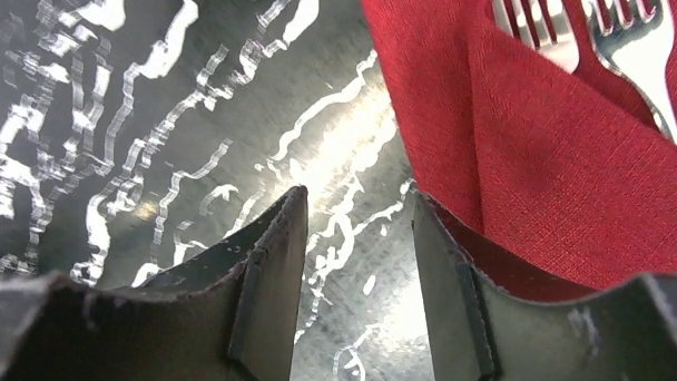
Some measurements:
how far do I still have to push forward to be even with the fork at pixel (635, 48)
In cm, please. 4.8 centimetres.
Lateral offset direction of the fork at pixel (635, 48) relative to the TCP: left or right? Right.
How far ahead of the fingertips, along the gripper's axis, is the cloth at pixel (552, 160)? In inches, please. 0.5 inches.
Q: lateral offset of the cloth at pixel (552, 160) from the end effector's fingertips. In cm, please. Right 7.1 centimetres.
